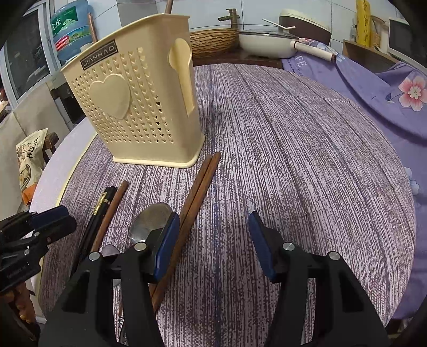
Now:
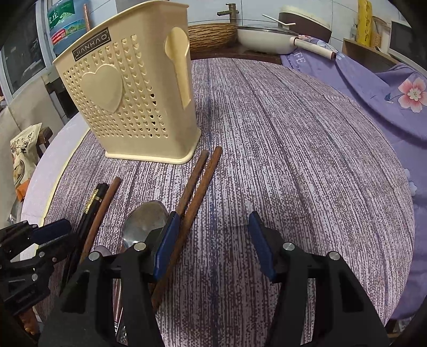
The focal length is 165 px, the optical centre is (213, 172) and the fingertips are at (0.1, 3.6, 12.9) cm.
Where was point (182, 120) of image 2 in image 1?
[187, 126]
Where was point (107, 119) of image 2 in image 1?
[115, 125]
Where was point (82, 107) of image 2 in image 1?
[91, 114]
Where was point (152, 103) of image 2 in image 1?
[158, 110]
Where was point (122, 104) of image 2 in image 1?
[129, 111]
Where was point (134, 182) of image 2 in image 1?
[141, 185]
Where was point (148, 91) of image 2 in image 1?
[154, 100]
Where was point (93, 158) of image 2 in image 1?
[101, 162]
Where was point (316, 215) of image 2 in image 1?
[315, 214]
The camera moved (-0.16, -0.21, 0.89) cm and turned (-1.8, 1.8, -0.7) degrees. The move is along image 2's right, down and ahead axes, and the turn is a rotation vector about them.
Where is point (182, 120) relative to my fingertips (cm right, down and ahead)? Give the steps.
Match in image 1: (187, 126)
Lens distortion: small
With the camera's turn undone = (187, 126) rotated by (1.8, -1.8, 0.7) degrees = (182, 120)
Parallax in x = 182 - 182 = 0 px, too small to triangulate
Estimated depth ~ 14.7 cm
Right of the camera ~ -2.9 cm
Down from the camera ~ -4.8 cm
Offset = (right, down, depth) - fingertips = (-2.9, -4.8, 14.7) - (0.1, 3.6, 12.9) = (-3.0, -8.4, 1.8) cm
Would closing now pinch that exact spot? no
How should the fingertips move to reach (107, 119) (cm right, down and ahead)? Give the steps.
Match in image 1: (115, 125)
Lens distortion: too large to triangulate
Estimated depth ~ 14.2 cm
Right of the camera ~ -11.2 cm
Down from the camera ~ -5.6 cm
Offset = (right, down, depth) - fingertips = (-11.2, -5.6, 14.2) - (0.1, 3.6, 12.9) = (-11.3, -9.2, 1.3) cm
Would closing now pinch that exact spot? no
